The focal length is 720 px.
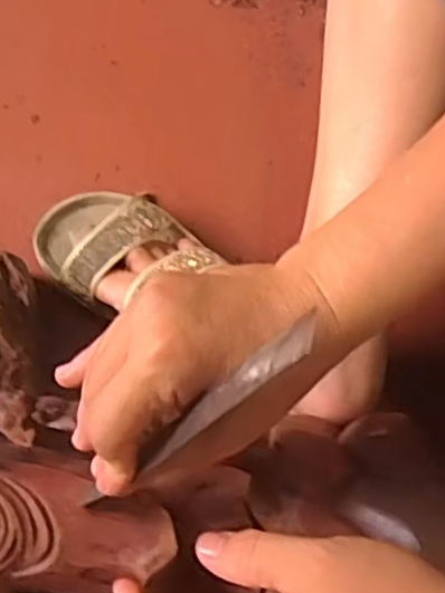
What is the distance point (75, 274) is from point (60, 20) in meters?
0.23

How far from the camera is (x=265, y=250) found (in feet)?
1.84

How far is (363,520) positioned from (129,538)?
11.0 cm

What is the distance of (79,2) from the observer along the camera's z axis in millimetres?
574

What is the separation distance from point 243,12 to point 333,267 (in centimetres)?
36.2

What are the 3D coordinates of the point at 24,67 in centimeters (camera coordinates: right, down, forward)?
(-16.3, -18.9, 55.9)

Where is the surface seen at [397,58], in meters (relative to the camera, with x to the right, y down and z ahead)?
(0.098, -0.136, 0.406)

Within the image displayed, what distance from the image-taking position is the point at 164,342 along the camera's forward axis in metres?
0.28

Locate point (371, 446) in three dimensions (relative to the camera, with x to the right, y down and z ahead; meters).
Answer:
(0.078, 0.078, 0.411)

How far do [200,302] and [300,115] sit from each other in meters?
0.33

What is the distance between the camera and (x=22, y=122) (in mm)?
556

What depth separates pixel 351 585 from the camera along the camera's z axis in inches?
11.86

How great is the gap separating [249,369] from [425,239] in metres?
0.10

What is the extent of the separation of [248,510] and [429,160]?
19.0cm

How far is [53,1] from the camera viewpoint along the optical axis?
57.2cm

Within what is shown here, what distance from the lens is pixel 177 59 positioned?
579 millimetres

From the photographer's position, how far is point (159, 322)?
0.916 ft

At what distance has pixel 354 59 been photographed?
0.42m
